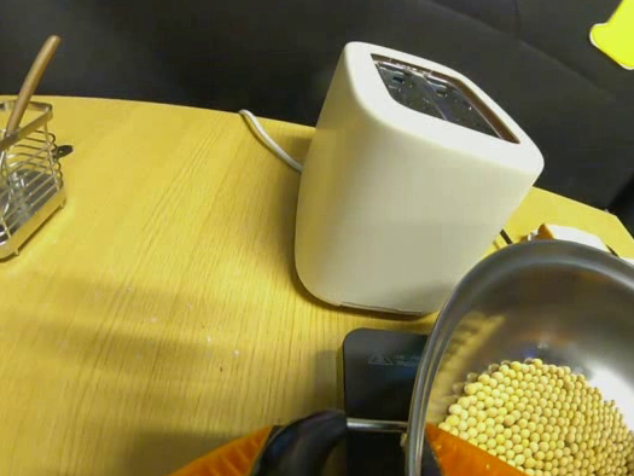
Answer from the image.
Is point (74, 128) more remote from the camera than the white toaster at (406, 170)? Answer: Yes.
Where along the depth axis is the wooden table at (56, 340), counting from the camera? Roughly is fine. Answer: 20 cm.
Estimate the true distance between point (568, 413) and the wooden table at (56, 340). Roughly is fine. Answer: 32 cm.
Point (545, 344) and point (568, 413): which is further from the camera? Answer: Point (545, 344).
Does point (108, 146) appear deeper in the image than point (445, 3)? Answer: No.
Is point (589, 47) more in the foreground than point (207, 156)? Answer: No.
